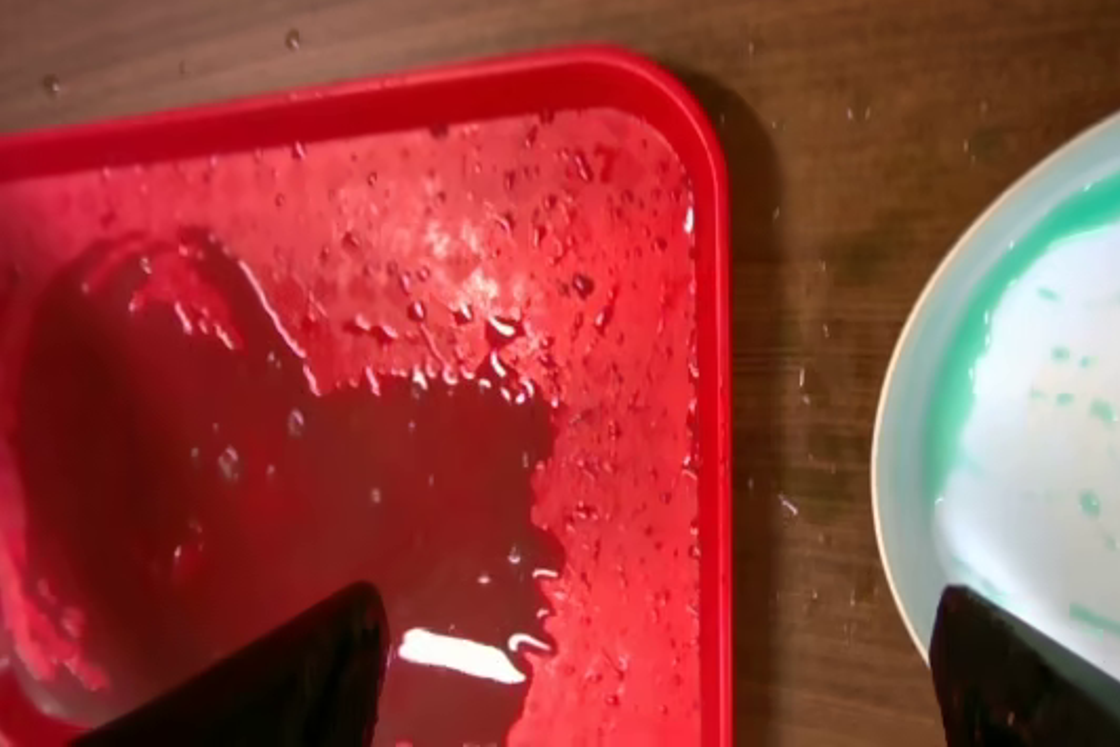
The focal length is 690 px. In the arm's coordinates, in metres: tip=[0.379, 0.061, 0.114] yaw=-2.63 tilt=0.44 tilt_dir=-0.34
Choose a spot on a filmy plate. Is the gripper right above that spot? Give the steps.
Filmy plate: at (1108, 449)
Spot straight below the gripper: (779, 443)
Error right in the image ≈ 0.086 m
Error up in the image ≈ 0.006 m
Image right, in the arm's axes = (cos(yaw), sin(yaw)) = (cos(-2.63), sin(-2.63)) = (-0.872, -0.490)
Image up, in the arm's axes = (-sin(yaw), cos(yaw)) = (0.490, -0.872)
Move = error right × image right + error up × image up = 0.086 × (-0.872, -0.490) + 0.006 × (0.490, -0.872) = (-0.072, -0.047) m
Goal = tip + move = (0.379, 0.061) + (-0.072, -0.047) = (0.307, 0.014) m
Distance to move = √((-0.072)² + (-0.047)²) = 0.086 m
Lined up (within 0.02 m)? 0.086 ≥ 0.02, so no
